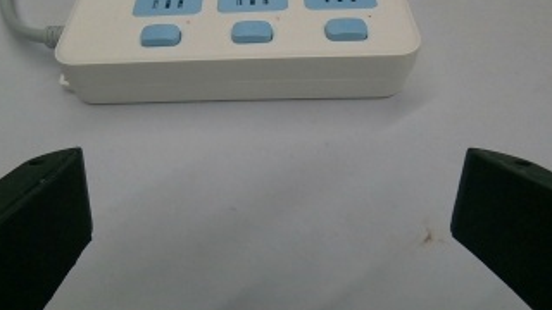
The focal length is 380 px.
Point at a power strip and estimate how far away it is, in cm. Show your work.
Pixel: (282, 33)
Endpoints: (60, 38), (416, 30)
Size in pixels = √((416 - 60)² + (38 - 30)²) = 356 px
Actual size ≈ 16.3 cm
Distance from the camera = focal length · actual size / size in pixels = 380 · 16.3 / 356 = 17.4 cm
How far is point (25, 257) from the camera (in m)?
0.068
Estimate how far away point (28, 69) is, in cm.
20.9
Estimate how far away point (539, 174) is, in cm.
7.5
